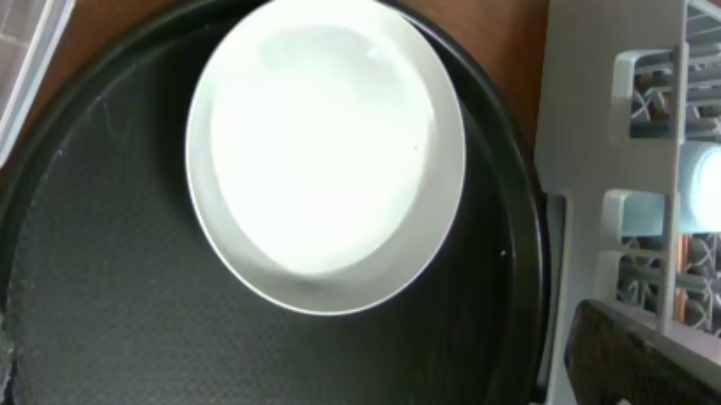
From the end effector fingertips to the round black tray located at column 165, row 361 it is 23.3 centimetres.
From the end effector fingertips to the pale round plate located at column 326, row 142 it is 25.9 centimetres.
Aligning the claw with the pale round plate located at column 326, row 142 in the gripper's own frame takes 1.9 centimetres to the right and 8.8 centimetres down.
